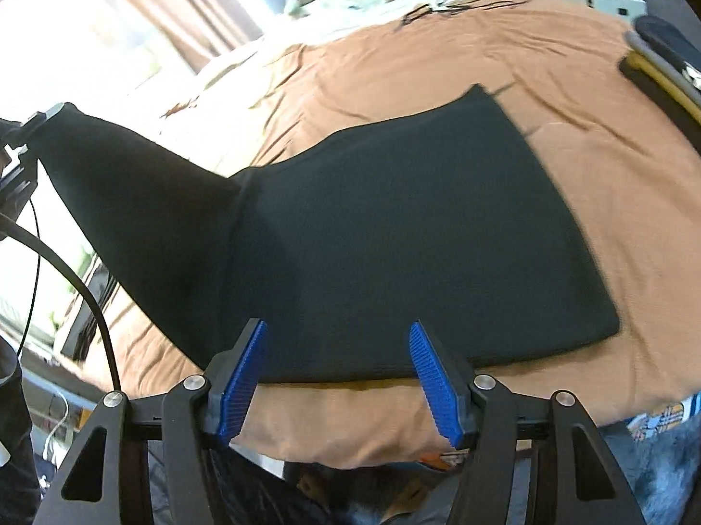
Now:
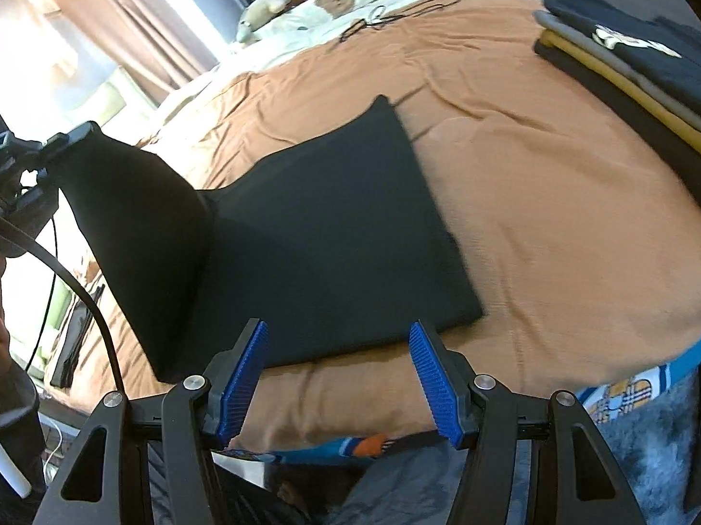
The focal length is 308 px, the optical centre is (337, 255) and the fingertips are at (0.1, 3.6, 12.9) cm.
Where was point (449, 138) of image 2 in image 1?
[556, 143]
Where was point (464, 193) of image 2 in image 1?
[580, 204]
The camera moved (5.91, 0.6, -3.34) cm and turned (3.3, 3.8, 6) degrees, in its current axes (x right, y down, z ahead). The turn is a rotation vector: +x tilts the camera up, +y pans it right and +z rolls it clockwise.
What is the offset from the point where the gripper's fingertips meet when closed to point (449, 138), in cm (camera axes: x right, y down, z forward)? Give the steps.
In image 1: (556, 143)
Lens distortion: too large to triangulate
Estimated depth ≈ 24.9 cm
Right of the camera ≈ 10.0 cm
Down from the camera ≈ -10.6 cm
Offset = (right, down, depth) - fingertips = (10.0, -10.6, 24.9) - (0.1, 3.6, 12.9) = (9.9, -14.2, 12.0) cm
Would closing now pinch that exact spot? no
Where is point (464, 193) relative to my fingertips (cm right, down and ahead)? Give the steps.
In image 1: (580, 204)
Lens distortion: too large to triangulate
Estimated depth ≈ 20.7 cm
Right of the camera ≈ 9.2 cm
Down from the camera ≈ -4.6 cm
Offset = (right, down, depth) - fingertips = (9.2, -4.6, 20.7) - (0.1, 3.6, 12.9) = (9.1, -8.2, 7.8) cm
Would closing now pinch that exact spot? no
